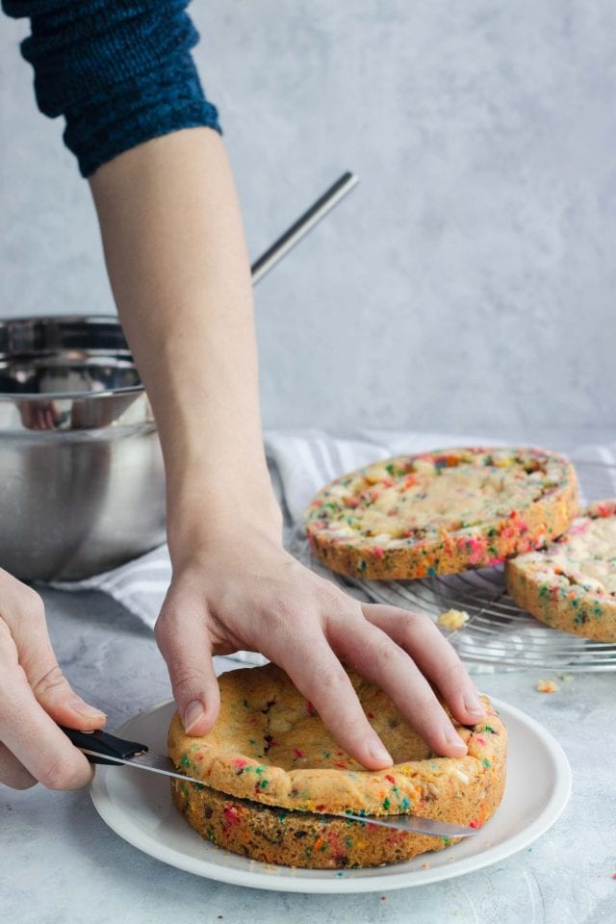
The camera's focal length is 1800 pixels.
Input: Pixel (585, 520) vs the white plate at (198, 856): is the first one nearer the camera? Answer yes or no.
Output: No
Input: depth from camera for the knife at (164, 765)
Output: 32.0 inches
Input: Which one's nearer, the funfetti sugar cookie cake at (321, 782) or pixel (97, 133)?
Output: The funfetti sugar cookie cake at (321, 782)
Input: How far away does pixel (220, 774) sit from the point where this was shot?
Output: 30.8 inches
